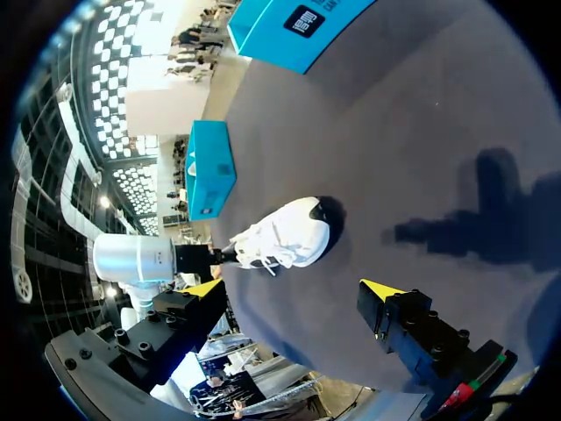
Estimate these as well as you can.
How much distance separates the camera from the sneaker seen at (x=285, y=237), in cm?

27.8

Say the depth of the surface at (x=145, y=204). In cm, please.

565.2

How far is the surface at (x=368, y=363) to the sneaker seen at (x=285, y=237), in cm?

28.8

